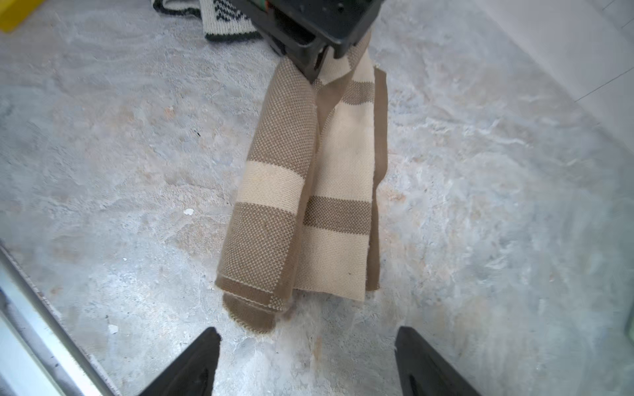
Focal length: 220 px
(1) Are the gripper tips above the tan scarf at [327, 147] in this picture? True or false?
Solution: False.
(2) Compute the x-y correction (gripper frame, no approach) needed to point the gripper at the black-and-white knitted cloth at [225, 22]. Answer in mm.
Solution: You'd move 109 mm left and 153 mm up.
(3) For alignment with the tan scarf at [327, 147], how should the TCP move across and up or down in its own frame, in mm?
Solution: Move the gripper 17 mm right and 26 mm up.
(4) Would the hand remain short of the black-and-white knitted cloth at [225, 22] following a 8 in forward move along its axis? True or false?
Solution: true
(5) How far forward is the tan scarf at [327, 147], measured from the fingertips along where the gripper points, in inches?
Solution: 7.8 in along the approach axis.
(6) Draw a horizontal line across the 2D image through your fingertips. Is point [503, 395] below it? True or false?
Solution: True.
